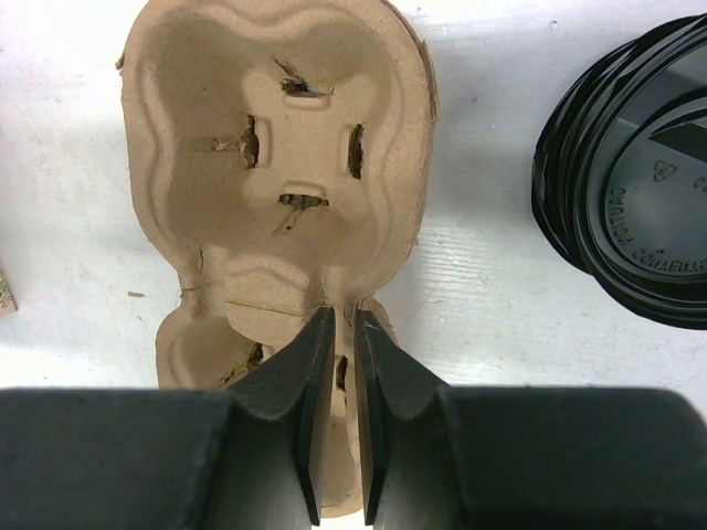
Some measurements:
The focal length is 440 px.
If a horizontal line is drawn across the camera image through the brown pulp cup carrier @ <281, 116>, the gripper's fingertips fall below it.
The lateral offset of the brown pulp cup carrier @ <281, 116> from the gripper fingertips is 2.6 centimeters to the left.
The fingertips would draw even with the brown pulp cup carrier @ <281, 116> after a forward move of 7.8 centimeters.
